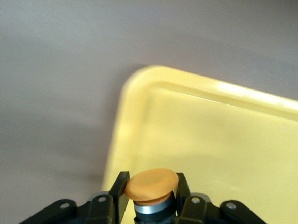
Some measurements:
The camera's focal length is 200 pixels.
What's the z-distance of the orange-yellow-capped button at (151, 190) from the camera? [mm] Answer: 129 millimetres.
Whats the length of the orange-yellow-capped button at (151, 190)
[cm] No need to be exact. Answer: Roughly 4 centimetres at its longest.
